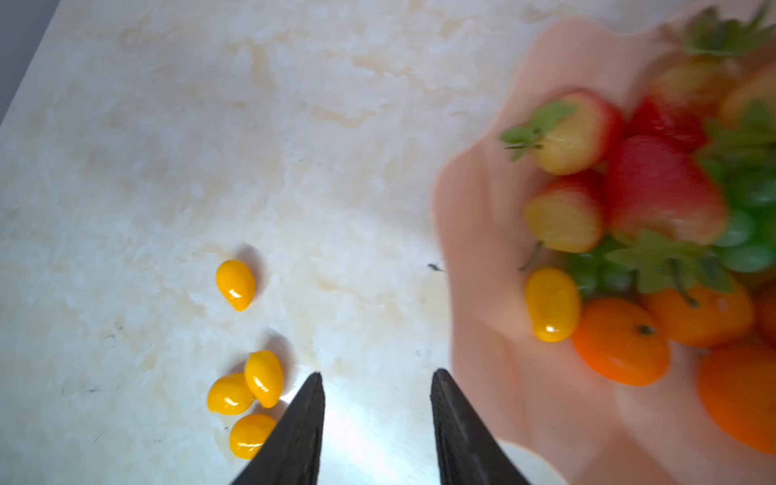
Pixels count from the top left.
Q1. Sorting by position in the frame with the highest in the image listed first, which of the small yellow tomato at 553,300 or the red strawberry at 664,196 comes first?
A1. the red strawberry

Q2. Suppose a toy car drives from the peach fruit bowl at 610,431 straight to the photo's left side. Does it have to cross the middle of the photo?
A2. yes

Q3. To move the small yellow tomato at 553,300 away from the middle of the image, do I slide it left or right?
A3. right

